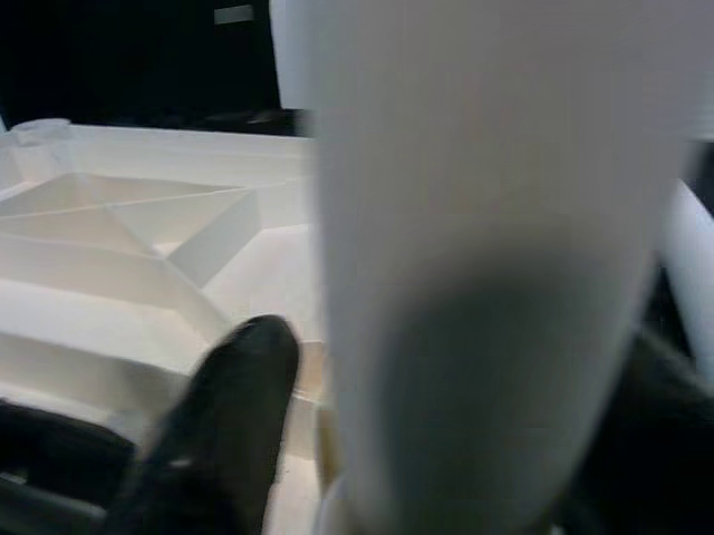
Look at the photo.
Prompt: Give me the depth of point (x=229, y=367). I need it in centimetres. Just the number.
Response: 7.2

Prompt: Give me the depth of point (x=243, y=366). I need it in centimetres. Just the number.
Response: 7.4

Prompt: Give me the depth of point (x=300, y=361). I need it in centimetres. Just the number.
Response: 9.0

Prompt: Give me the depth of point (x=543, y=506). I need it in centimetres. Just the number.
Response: 6.3

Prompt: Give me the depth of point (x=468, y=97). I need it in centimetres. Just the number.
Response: 5.7

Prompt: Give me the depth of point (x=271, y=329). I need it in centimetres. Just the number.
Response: 8.6

